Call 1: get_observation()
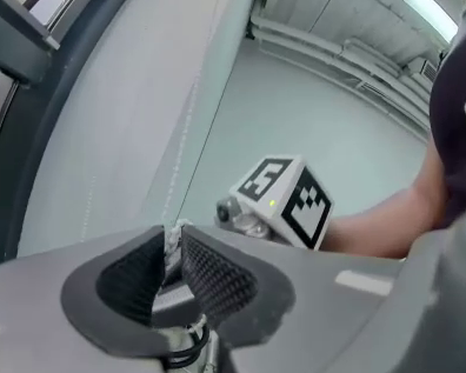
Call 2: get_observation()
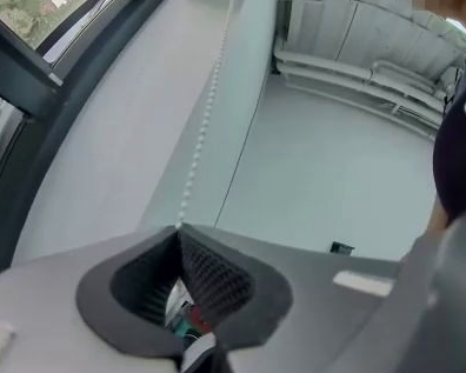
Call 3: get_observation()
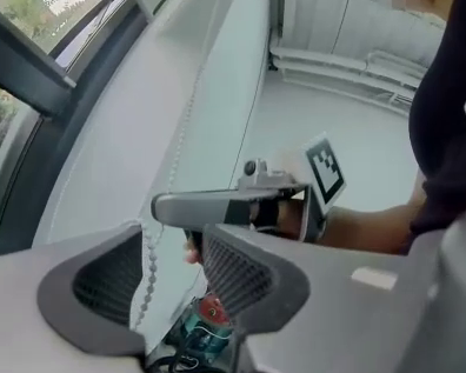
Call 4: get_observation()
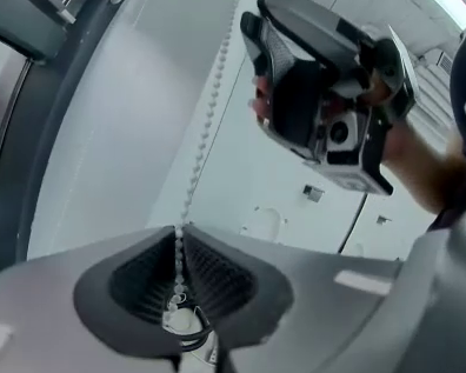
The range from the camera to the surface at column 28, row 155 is 0.18 meters.
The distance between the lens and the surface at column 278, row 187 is 1.77 meters.
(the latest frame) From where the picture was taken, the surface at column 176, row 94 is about 0.22 meters away.
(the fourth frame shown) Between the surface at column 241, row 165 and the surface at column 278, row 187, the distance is 0.42 meters.
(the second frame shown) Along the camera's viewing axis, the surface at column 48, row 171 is 0.21 meters out.
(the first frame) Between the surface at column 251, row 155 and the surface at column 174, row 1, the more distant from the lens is the surface at column 251, row 155.
